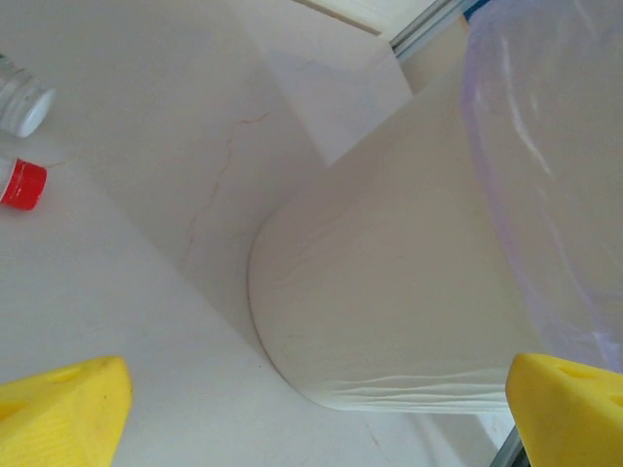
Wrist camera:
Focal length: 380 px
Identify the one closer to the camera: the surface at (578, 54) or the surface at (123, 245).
the surface at (578, 54)

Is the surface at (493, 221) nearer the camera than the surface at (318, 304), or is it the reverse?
the surface at (493, 221)

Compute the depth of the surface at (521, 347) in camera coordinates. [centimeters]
17.7 cm

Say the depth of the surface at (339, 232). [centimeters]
25.0 cm

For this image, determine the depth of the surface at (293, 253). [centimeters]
29.0 cm

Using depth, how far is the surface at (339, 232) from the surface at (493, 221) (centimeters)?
10.4 cm

